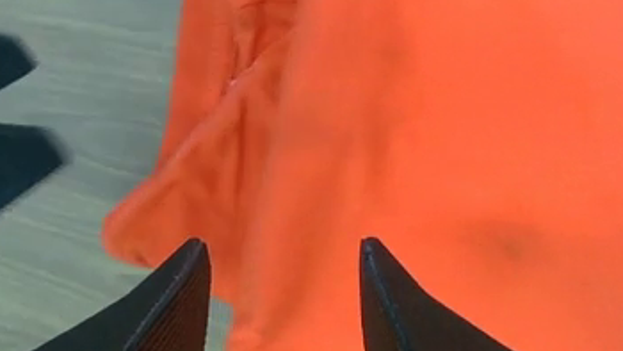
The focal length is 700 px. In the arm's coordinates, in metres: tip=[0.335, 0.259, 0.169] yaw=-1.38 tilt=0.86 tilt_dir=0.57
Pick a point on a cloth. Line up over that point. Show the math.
Cloth: pixel (543, 66)
Going straight down, the gripper lands at: (425, 185)
Offset right in the picture: about 0.041 m
Offset up in the picture: about 0.044 m
Picture right, in the arm's axes = (cos(yaw), sin(yaw)) = (cos(-1.38), sin(-1.38)) = (0.190, -0.982)
Picture up, in the arm's axes = (-sin(yaw), cos(yaw)) = (0.982, 0.190)
Move = offset right * picture right + offset up * picture up = 0.041 * (0.190, -0.982) + 0.044 * (0.982, 0.190) = (0.051, -0.032) m
New position = tip + move = (0.335, 0.259) + (0.051, -0.032) = (0.386, 0.227) m
Length of the move = sqrt(0.051^2 + (-0.032)^2) = 0.060 m
Lined up already (within 0.02 m)? 0.060 >= 0.02, so no
